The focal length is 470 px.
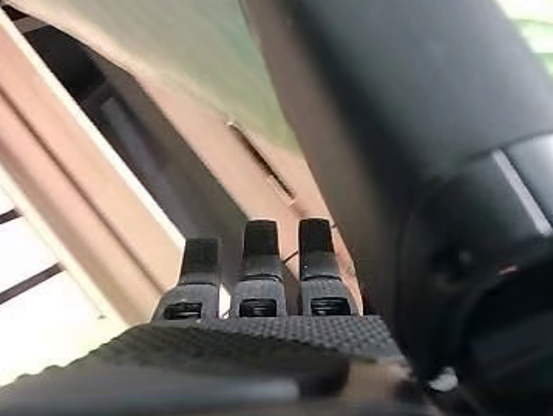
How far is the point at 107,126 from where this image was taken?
47.1 centimetres

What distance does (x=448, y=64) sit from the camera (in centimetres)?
5.8

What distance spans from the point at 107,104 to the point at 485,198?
467mm

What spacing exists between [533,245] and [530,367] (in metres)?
0.016

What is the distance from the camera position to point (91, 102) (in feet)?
1.543

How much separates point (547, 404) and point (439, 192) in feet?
0.090

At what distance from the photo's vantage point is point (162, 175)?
1.510ft

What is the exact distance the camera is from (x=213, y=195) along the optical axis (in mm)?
438

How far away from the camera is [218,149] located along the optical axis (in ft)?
1.373

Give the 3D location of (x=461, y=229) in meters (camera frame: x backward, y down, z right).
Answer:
(-0.051, 0.002, 0.020)

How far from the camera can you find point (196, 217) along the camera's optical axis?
45.6cm

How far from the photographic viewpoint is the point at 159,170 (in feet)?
1.511

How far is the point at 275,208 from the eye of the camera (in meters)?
0.408

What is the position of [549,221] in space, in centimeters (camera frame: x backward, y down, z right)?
(-4.9, 0.1, 2.9)

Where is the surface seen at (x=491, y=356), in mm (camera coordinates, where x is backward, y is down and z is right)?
(-55, 18, 26)
